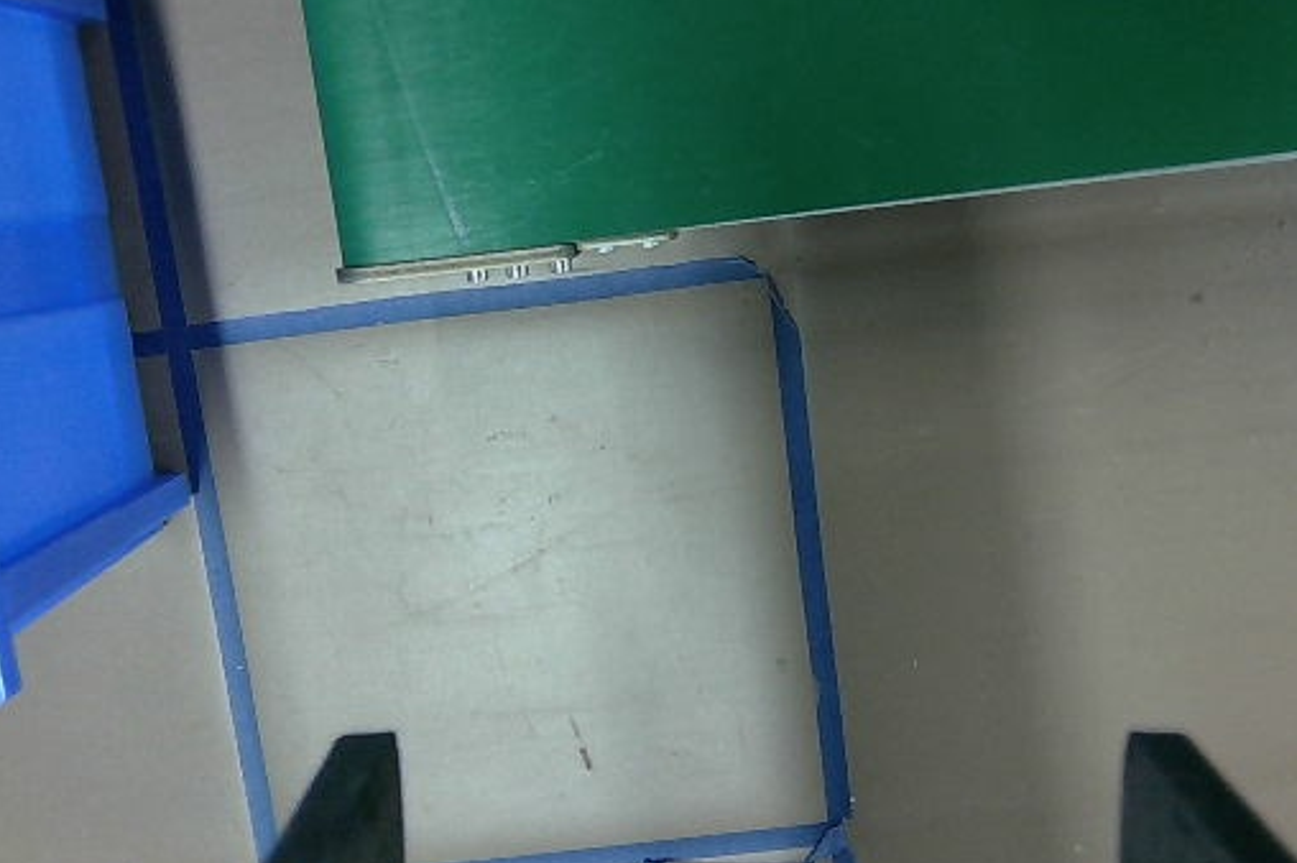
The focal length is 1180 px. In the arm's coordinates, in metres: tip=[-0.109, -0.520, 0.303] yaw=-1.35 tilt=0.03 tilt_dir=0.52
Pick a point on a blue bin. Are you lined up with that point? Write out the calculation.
Blue bin: at (24, 486)
Going straight down, the gripper lands at: (725, 409)
Gap right in the picture ≈ -0.227 m
Gap up in the picture ≈ -0.005 m
Picture right, in the arm's axes = (cos(yaw), sin(yaw)) = (cos(-1.35), sin(-1.35)) = (0.219, -0.976)
Picture up, in the arm's axes = (-sin(yaw), cos(yaw)) = (0.976, 0.219)
Move = gap right × picture right + gap up × picture up = -0.227 × (0.219, -0.976) + (-0.005) × (0.976, 0.219) = (-0.055, 0.220) m
Goal = tip + move = (-0.109, -0.520) + (-0.055, 0.220) = (-0.164, -0.300) m
Distance to move = √((-0.055)² + 0.220²) = 0.227 m
Lined up (within 0.02 m)? 0.227 ≥ 0.02, so no
